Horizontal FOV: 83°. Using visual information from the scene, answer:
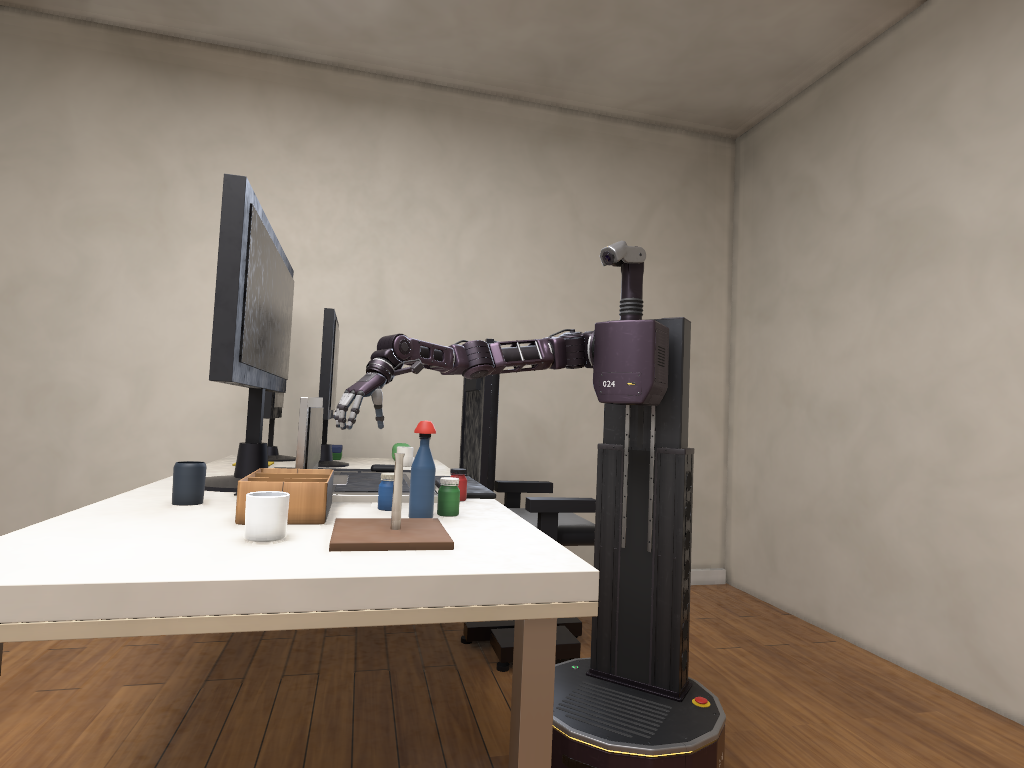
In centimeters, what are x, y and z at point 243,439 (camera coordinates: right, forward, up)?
(-140.6, 305.3, -29.1)

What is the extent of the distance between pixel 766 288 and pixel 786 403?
0.72m

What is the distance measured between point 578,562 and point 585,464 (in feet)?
8.29

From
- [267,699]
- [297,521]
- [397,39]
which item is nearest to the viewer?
[297,521]

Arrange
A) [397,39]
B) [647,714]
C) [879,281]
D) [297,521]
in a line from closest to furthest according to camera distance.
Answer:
1. [297,521]
2. [647,714]
3. [879,281]
4. [397,39]

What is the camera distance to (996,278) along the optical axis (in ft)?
7.25

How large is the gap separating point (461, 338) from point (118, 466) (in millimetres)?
1858

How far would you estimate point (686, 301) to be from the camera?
373.4 centimetres

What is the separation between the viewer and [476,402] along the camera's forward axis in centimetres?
248.0

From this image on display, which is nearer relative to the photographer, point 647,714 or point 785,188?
point 647,714

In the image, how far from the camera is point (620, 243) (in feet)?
5.19

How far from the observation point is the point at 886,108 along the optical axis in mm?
2733

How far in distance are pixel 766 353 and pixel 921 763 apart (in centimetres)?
216.2

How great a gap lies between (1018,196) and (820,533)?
66.84 inches

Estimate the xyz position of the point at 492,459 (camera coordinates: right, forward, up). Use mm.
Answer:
(-77, 2300, -298)

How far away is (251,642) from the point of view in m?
2.45

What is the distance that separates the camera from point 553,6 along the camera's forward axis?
8.859 ft

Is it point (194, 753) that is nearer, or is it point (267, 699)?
point (194, 753)

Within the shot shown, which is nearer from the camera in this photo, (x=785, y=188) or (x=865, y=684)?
(x=865, y=684)

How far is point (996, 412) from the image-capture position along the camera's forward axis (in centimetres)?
218.2

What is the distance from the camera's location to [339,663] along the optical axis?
2.29m

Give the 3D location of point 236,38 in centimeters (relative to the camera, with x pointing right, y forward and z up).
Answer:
(-143.8, 304.2, 180.3)

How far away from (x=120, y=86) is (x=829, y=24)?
137.94 inches
